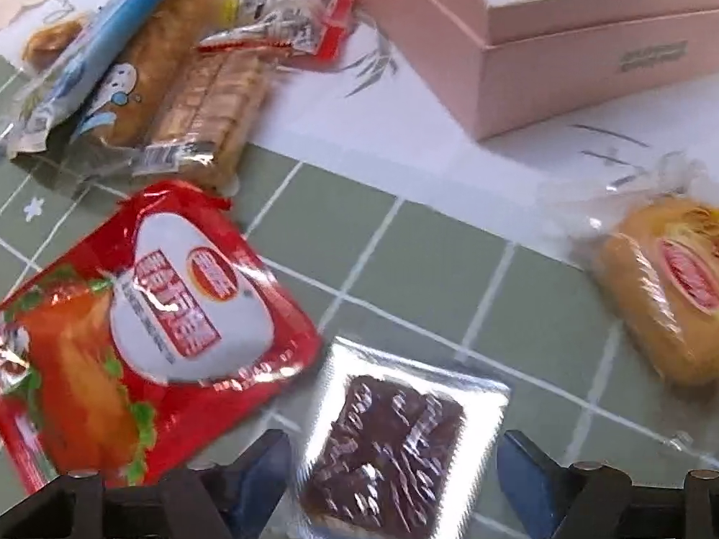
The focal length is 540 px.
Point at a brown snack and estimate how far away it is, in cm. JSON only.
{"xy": [690, 279], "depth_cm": 15.6}
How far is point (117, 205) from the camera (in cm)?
20.6
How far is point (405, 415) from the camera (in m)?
0.167
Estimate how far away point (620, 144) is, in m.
0.214
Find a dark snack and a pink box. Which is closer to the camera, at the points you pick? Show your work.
Dark snack: at (378, 473), depth ≈ 15.9 cm
Pink box: at (610, 19), depth ≈ 18.1 cm
Comparison: 15.9 < 18.1
Answer: dark snack
